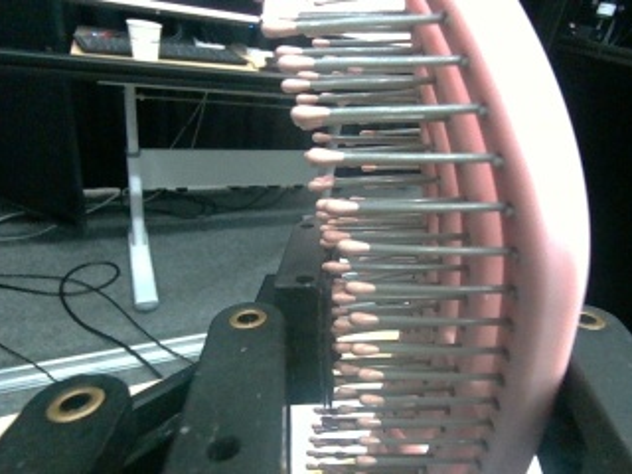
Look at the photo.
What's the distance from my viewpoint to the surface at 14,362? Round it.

~46in

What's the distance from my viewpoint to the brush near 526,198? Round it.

~2in

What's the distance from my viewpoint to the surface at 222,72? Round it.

~37in

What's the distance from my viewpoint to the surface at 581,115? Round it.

~45in

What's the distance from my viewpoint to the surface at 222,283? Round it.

~62in

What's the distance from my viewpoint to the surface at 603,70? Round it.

~42in

